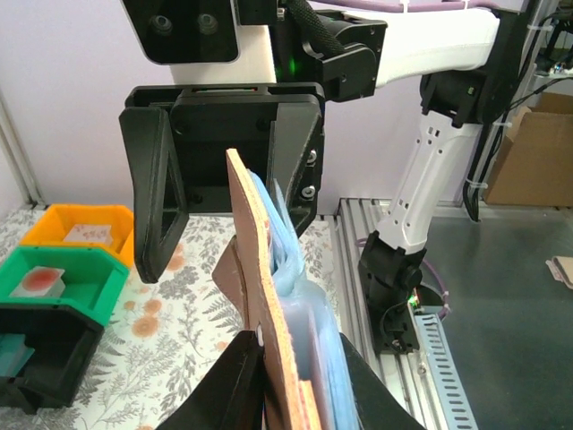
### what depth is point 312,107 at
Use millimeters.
177 mm

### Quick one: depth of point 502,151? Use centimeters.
85.4 cm

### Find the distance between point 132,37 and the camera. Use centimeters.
70.7 cm

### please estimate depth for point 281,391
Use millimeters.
63 mm

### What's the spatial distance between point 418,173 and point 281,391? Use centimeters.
48.6 cm

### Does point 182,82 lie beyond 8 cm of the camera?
yep

